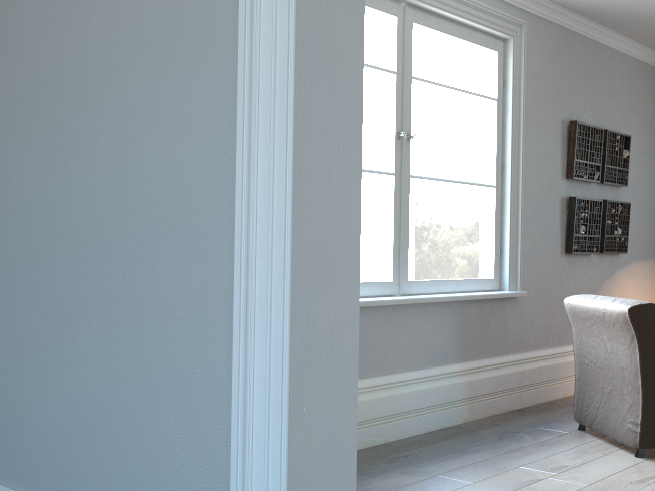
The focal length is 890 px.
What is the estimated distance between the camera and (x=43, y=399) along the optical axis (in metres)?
2.37

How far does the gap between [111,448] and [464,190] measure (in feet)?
79.4

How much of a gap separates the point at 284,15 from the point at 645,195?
6.52 meters

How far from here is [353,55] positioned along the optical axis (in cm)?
193

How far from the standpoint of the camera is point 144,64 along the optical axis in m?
2.11

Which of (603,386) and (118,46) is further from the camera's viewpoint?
(603,386)

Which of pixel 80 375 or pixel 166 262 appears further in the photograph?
pixel 80 375

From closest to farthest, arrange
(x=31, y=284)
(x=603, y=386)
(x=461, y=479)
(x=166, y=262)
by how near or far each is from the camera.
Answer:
(x=166, y=262)
(x=31, y=284)
(x=461, y=479)
(x=603, y=386)

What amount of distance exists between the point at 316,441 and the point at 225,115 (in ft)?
2.36

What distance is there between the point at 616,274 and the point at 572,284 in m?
0.81

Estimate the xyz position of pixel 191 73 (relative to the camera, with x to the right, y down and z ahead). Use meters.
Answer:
(-0.31, -0.39, 2.00)

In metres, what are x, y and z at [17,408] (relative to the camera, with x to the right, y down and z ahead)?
(-0.86, 0.45, 2.45)

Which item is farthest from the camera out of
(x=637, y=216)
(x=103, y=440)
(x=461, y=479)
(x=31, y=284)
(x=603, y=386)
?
(x=637, y=216)

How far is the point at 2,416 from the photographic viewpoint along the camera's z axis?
250 cm

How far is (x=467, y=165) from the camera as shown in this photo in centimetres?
2582

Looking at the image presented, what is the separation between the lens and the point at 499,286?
5.91m

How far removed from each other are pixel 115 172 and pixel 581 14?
5.08m

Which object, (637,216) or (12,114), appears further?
(637,216)

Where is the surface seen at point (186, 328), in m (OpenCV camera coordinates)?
(-0.32, 0.19, 2.00)

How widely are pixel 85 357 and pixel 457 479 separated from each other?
2.32 meters

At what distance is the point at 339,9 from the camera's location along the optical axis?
189 cm

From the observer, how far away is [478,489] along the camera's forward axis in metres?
3.91

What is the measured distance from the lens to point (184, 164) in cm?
201
